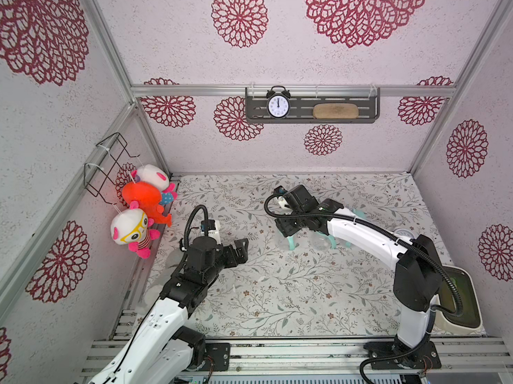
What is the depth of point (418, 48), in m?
0.856
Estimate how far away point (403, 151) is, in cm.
118.6
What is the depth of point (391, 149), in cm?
118.9
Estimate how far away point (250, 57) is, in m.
0.873
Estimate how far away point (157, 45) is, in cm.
84.3
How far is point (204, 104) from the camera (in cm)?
101.0
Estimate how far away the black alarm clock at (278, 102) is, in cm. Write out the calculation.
Opposite edges: (278, 85), (278, 119)
Actual size ≈ 12.6 cm
Apparent size = 119 − 85 = 34 px
Focal length ≈ 260 px
Depth = focal length × actual size / apparent size = 260 × 12.6 / 34 = 96.4 cm
